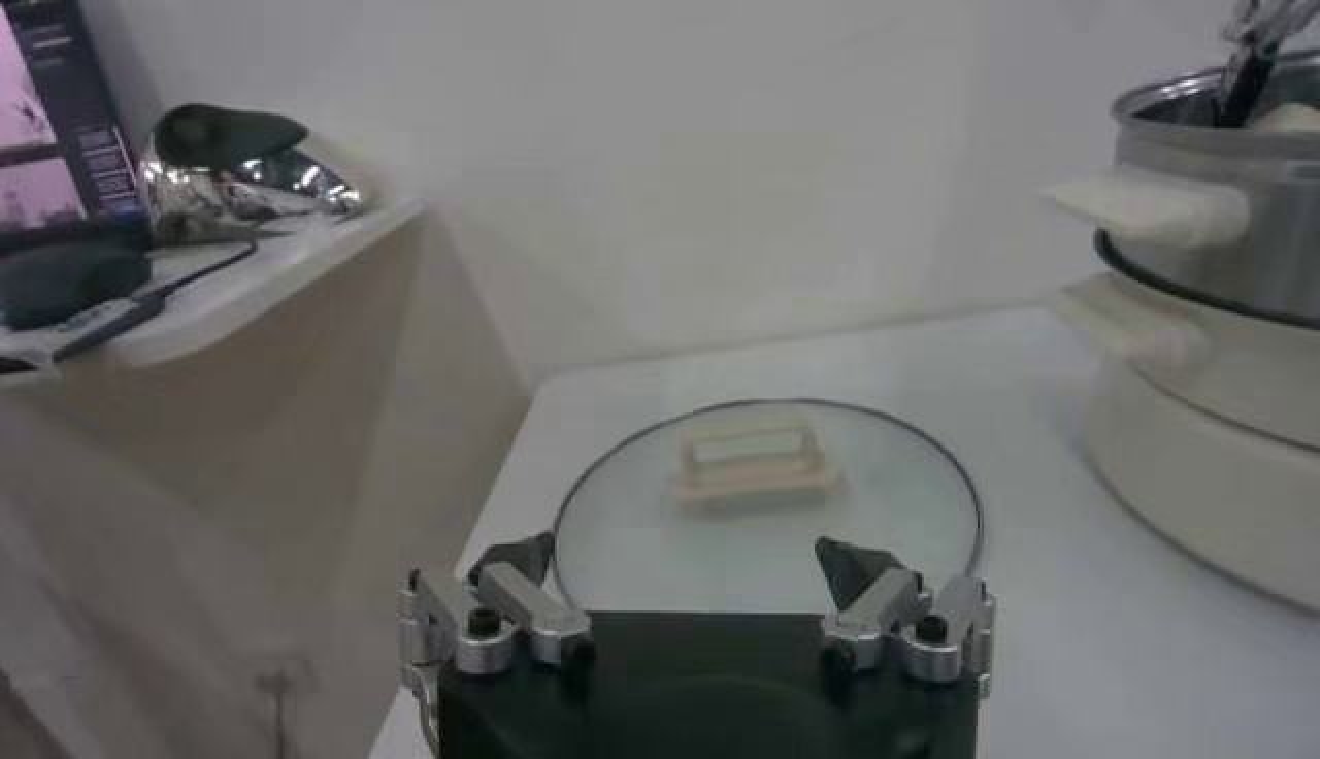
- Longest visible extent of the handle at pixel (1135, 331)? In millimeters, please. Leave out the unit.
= 75
